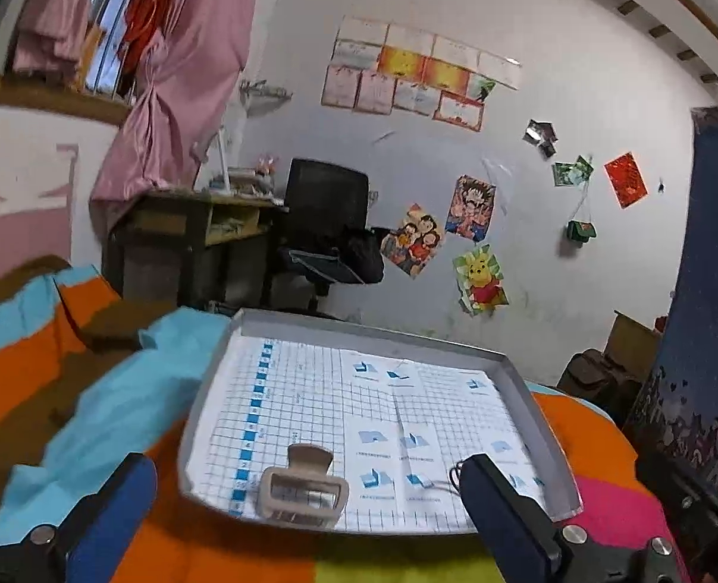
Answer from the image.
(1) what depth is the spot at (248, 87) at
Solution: ~1.81 metres.
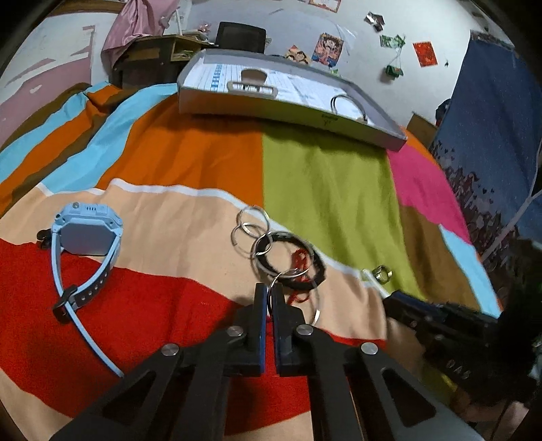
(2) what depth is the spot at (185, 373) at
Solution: ~0.06 metres.
